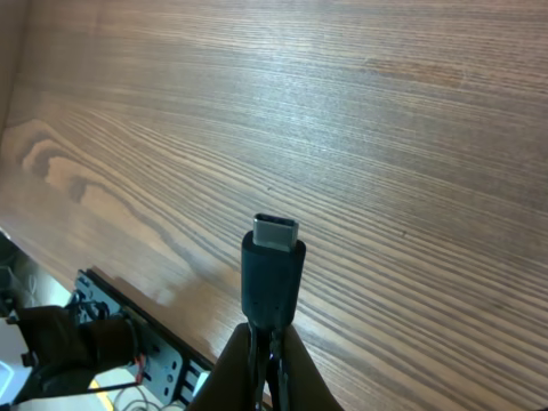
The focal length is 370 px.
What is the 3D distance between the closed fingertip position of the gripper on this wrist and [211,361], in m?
0.37

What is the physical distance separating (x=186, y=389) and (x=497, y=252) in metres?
0.34

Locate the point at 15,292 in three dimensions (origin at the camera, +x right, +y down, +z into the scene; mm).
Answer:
(-1616, 545, 2260)

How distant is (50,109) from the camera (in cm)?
65.1

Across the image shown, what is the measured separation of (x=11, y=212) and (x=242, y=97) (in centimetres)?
56.8

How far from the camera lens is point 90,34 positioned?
23.61 inches

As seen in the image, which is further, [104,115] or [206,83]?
[104,115]

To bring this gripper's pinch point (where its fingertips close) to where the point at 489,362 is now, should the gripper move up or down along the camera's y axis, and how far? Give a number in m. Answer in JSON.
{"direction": "down", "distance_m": 0.086}

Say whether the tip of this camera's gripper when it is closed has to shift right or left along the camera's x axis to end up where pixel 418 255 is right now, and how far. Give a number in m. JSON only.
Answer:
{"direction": "right", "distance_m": 0.125}

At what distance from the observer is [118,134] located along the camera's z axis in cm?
54.4

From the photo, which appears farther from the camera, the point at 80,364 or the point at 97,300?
the point at 97,300

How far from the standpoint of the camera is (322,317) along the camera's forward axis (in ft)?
1.18

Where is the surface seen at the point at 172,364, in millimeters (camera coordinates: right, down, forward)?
(-114, 180, 415)

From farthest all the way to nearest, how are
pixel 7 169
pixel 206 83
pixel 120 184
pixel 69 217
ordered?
pixel 7 169
pixel 69 217
pixel 120 184
pixel 206 83

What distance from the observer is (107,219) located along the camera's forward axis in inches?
21.43

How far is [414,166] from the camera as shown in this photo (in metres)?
0.32

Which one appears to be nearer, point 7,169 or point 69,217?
point 69,217

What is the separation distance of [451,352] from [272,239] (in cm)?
28.5

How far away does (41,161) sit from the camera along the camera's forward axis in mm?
657

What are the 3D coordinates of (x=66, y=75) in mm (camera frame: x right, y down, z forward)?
(-360, -225, 630)

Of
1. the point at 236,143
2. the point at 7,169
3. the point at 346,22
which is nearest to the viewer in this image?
the point at 346,22

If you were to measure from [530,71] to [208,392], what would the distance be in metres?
0.33

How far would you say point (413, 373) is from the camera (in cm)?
31.3

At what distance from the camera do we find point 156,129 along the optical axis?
19.69 inches

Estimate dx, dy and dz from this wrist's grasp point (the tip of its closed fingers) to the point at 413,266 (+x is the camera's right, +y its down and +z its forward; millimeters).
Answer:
(122, 18, 224)

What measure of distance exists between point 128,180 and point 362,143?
0.34 meters

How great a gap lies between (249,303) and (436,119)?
289 millimetres
